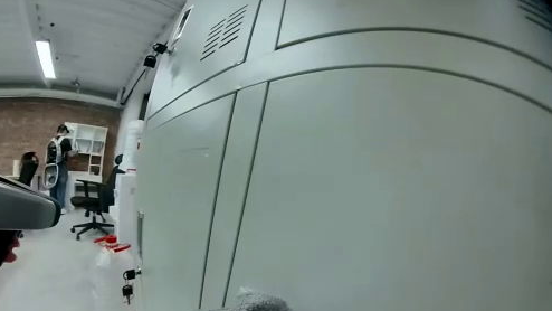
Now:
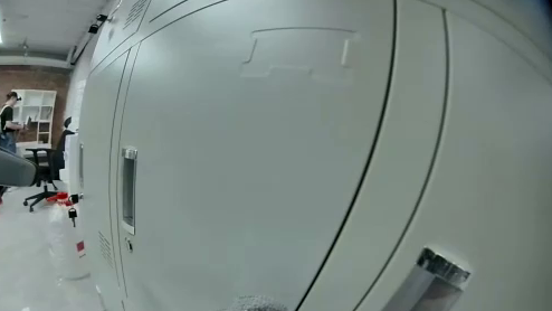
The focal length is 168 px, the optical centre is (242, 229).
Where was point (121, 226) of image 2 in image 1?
out of view
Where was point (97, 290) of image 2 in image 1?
out of view
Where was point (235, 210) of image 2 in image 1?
out of view
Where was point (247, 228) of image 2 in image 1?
out of view
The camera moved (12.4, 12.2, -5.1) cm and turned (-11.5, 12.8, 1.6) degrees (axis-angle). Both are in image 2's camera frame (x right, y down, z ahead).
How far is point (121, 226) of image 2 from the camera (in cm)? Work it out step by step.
Match in image 1: out of view, so can't triangulate
Depth ≈ 21.7 cm
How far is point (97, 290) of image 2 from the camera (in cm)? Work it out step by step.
Match in image 1: out of view, so can't triangulate
Depth ≈ 44.9 cm
